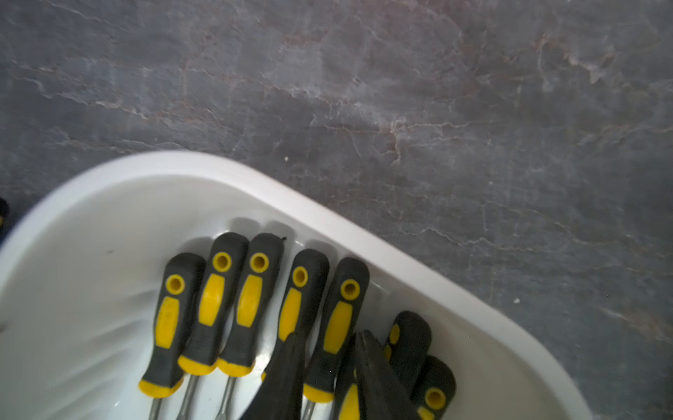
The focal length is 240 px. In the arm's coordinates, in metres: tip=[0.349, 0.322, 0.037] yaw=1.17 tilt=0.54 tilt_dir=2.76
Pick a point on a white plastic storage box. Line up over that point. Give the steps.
White plastic storage box: at (71, 263)
Going straight down, the gripper lands at: (331, 333)
Error right in the image ≈ -0.075 m
Error up in the image ≈ 0.033 m
Image right, in the arm's axes = (cos(yaw), sin(yaw)) = (cos(1.17), sin(1.17)) = (0.390, 0.921)
Image up, in the arm's axes = (-sin(yaw), cos(yaw)) = (-0.921, 0.390)
Move = error right × image right + error up × image up = -0.075 × (0.390, 0.921) + 0.033 × (-0.921, 0.390) = (-0.060, -0.056) m
Goal = tip + move = (0.349, 0.322) + (-0.060, -0.056) = (0.289, 0.266) m
Distance to move = √((-0.060)² + (-0.056)²) = 0.082 m
Lined up already (within 0.02 m)? 0.082 ≥ 0.02, so no
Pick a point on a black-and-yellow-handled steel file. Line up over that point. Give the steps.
Black-and-yellow-handled steel file: at (309, 270)
Going straight down, the gripper lands at: (331, 333)
Error right in the image ≈ -0.010 m
Error up in the image ≈ 0.025 m
Image right, in the arm's axes = (cos(yaw), sin(yaw)) = (cos(1.17), sin(1.17)) = (0.390, 0.921)
Image up, in the arm's axes = (-sin(yaw), cos(yaw)) = (-0.921, 0.390)
Move = error right × image right + error up × image up = -0.010 × (0.390, 0.921) + 0.025 × (-0.921, 0.390) = (-0.027, 0.001) m
Goal = tip + move = (0.349, 0.322) + (-0.027, 0.001) = (0.322, 0.323) m
Distance to move = √((-0.027)² + 0.001²) = 0.027 m
Lined up already (within 0.02 m)? 0.027 ≥ 0.02, so no
